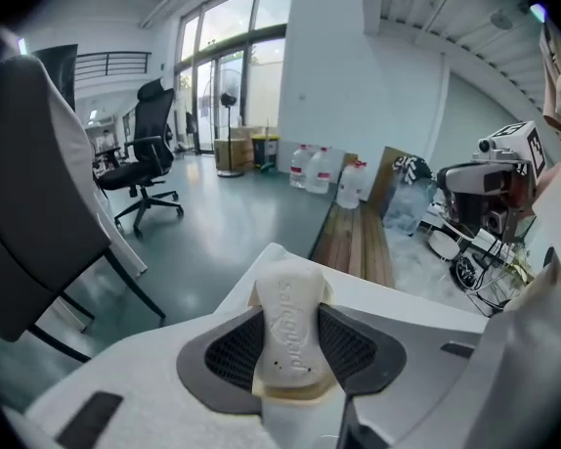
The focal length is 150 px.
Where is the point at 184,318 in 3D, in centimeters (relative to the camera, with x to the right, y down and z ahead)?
(-41.0, 39.0, 49.0)

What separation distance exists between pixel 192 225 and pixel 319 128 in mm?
2067

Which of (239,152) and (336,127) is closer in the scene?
(336,127)

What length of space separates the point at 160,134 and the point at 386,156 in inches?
99.39

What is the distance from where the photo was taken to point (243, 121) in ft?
8.433

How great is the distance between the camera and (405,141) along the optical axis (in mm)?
1482

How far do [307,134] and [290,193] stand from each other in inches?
43.77

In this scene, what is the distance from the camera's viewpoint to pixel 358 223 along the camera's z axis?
1.384 metres

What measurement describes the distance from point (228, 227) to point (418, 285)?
177.8cm

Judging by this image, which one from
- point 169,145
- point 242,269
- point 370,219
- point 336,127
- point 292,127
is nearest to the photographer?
point 242,269

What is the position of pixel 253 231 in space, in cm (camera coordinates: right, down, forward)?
(-18.8, 4.7, 102.1)

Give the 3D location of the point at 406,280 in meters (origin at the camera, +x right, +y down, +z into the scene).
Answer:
(1.173, 0.510, 1.060)

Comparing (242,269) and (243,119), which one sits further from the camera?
(243,119)

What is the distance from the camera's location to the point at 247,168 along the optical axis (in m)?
2.356

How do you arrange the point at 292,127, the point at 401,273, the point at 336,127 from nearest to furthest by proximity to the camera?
the point at 401,273 < the point at 336,127 < the point at 292,127

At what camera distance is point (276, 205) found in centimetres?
136.5

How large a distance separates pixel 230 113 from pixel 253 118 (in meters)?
0.963

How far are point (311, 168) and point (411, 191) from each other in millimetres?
1224

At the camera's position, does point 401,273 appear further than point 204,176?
No

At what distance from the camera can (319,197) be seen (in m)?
1.651

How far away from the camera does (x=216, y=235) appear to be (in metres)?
0.947

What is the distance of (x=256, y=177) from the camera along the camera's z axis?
2.020 meters

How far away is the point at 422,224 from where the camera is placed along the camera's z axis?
1.770m
